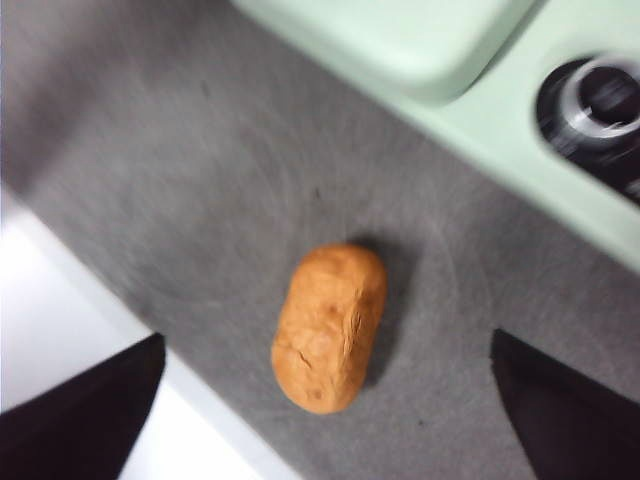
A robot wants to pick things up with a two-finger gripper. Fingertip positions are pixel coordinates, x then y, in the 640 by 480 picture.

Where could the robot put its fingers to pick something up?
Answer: [[278, 304], [396, 338]]

